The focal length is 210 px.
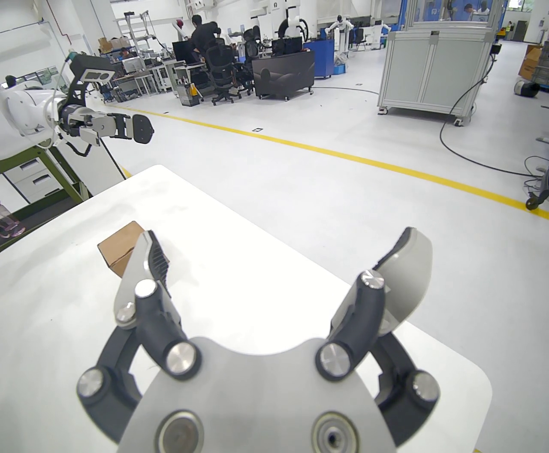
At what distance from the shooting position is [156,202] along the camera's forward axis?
583 millimetres

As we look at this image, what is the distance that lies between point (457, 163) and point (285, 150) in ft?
4.986

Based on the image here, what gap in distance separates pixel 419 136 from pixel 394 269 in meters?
2.583

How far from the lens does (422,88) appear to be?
1908 mm

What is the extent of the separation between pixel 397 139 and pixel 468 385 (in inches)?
90.76

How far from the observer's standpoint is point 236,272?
38.4 centimetres

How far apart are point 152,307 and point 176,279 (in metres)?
0.360

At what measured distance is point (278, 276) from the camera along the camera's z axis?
365 millimetres

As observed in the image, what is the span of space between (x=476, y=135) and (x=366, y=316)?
2.907m

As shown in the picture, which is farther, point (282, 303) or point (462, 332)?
point (462, 332)

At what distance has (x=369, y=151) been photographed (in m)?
1.889

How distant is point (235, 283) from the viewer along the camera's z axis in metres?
0.367

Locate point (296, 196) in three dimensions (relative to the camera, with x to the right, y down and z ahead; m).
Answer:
(0.195, -0.136, 1.532)

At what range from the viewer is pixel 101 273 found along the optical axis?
1.383 feet

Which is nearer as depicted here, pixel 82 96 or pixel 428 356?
pixel 428 356

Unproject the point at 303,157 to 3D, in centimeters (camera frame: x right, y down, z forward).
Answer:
(32.0, -54.5, 195.8)

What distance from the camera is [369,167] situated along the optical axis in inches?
67.59

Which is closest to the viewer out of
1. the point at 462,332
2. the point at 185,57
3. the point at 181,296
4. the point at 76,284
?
the point at 181,296

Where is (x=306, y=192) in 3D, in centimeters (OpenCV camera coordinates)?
(27.2, -16.3, 155.0)

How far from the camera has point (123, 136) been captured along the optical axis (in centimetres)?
41.8

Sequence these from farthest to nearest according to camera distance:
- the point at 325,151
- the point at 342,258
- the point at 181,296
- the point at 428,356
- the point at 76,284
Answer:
1. the point at 325,151
2. the point at 342,258
3. the point at 76,284
4. the point at 181,296
5. the point at 428,356

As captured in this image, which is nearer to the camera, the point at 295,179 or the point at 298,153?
the point at 295,179

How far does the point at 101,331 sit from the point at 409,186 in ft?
5.889
